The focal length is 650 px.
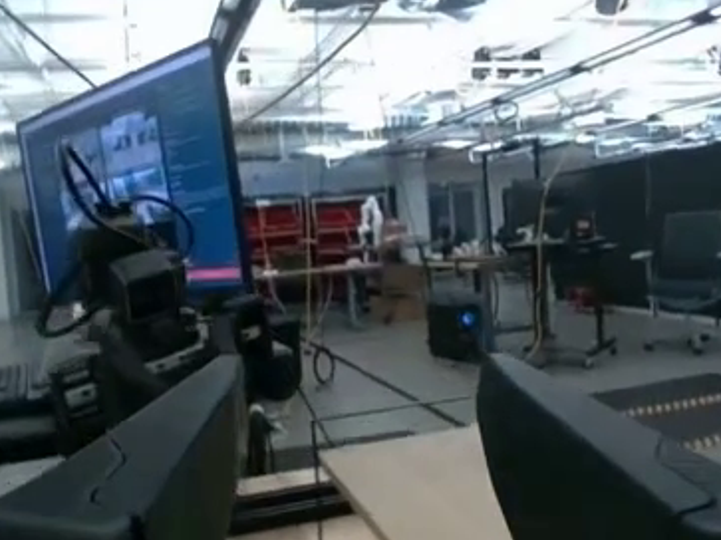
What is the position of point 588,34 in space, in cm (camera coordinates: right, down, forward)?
(182.1, -189.7, 537.5)

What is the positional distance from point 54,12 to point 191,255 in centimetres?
372.7

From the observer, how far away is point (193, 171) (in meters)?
1.185

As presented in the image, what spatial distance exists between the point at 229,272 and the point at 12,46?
13.167 feet

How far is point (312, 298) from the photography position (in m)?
5.235

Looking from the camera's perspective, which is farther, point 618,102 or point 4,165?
point 618,102

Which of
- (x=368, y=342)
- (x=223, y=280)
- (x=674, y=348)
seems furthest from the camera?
(x=368, y=342)

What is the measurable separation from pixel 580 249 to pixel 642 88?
1.456m

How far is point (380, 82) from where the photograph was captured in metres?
5.238

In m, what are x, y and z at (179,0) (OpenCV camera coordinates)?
(-1.194, -1.769, 4.145)

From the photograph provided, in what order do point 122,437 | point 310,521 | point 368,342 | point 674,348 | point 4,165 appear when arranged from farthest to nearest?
1. point 368,342
2. point 674,348
3. point 4,165
4. point 310,521
5. point 122,437

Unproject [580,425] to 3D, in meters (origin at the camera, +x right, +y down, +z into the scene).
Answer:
(0.026, 0.019, 0.081)

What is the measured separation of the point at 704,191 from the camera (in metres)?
5.155

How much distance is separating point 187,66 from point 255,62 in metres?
3.933

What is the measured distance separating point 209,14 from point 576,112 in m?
3.121

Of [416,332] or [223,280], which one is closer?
[223,280]

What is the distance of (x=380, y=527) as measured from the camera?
0.501 m

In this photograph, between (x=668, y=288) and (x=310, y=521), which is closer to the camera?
(x=310, y=521)

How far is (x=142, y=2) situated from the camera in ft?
13.475

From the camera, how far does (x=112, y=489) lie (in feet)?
0.198

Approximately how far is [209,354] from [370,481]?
0.635 ft

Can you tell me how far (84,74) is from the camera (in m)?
4.461

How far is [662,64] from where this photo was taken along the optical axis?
17.970 feet
